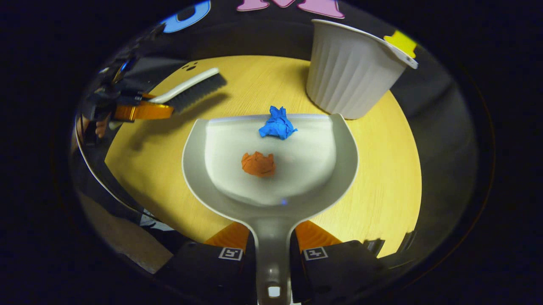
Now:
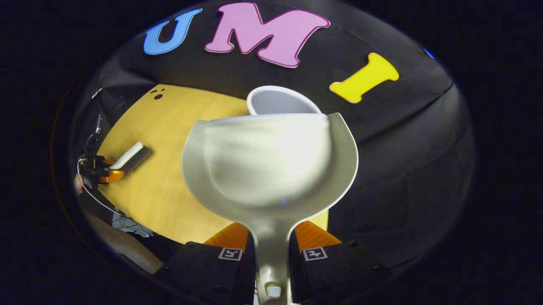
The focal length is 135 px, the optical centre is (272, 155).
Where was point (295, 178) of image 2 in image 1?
moved
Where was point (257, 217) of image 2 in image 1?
moved
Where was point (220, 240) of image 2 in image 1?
on the gripper
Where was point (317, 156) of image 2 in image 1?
moved
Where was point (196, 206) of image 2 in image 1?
hidden
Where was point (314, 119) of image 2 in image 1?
moved
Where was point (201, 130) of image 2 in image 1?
moved
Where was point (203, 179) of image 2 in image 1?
moved
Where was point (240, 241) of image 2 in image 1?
on the gripper
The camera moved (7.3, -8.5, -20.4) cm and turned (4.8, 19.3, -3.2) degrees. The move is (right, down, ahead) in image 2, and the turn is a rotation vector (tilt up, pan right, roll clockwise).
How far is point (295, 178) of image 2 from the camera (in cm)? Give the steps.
In image 1: it moved, so can't triangulate
Depth ≈ 16.6 cm
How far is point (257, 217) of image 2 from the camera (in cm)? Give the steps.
In image 1: it moved, so can't triangulate
Depth ≈ 12.2 cm
